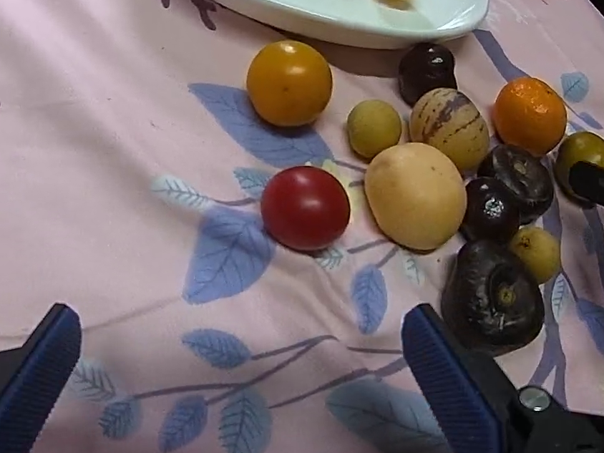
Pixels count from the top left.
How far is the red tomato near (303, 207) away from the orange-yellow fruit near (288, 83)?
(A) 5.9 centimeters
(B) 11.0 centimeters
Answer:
(A) 5.9 centimeters
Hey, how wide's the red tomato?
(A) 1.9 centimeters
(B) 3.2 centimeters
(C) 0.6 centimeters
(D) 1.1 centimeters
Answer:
(B) 3.2 centimeters
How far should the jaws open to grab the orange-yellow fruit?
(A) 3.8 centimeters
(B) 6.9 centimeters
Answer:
(A) 3.8 centimeters
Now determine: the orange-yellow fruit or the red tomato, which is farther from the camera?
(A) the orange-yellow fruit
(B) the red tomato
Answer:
(A) the orange-yellow fruit
